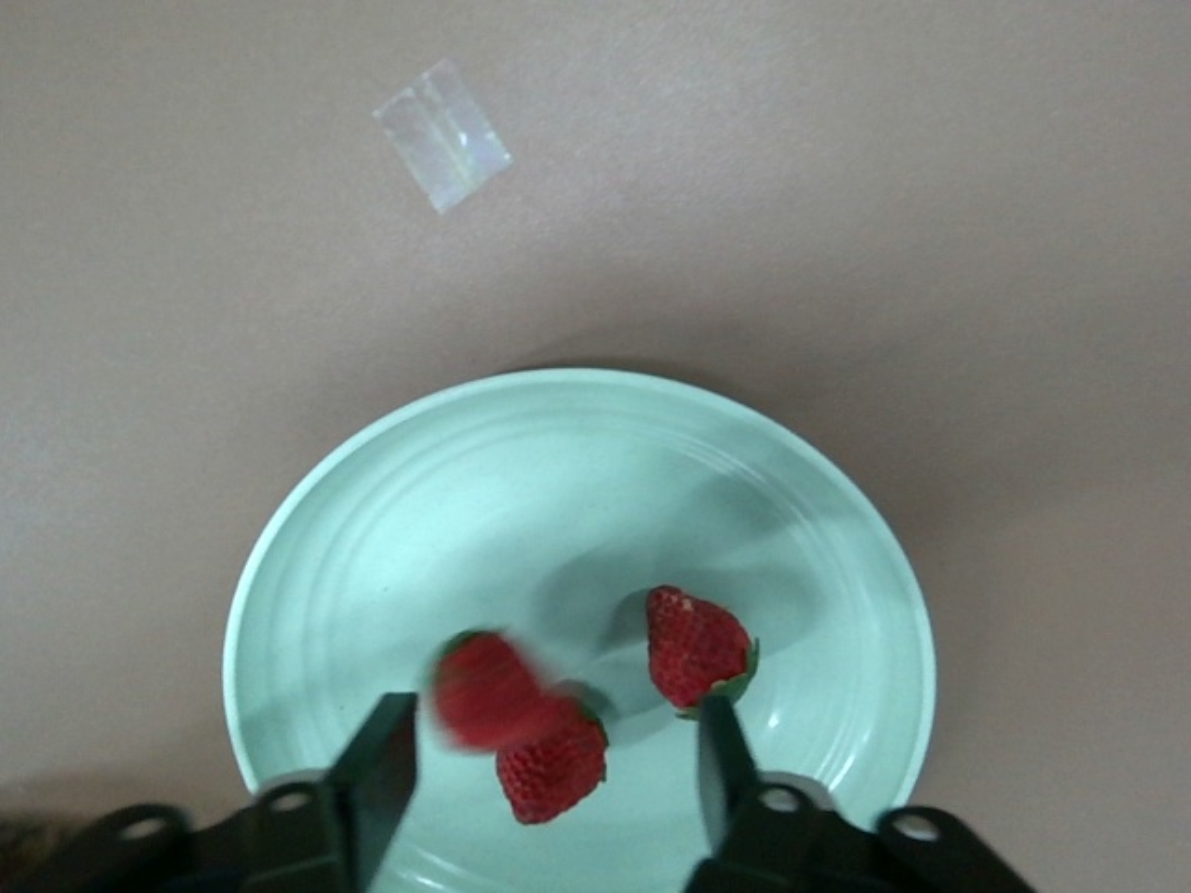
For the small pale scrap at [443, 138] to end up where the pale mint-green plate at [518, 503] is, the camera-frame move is 1 in right, 4 in down and 1 in forward.
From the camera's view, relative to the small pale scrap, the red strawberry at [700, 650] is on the right.
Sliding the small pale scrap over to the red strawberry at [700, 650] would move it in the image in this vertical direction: down.
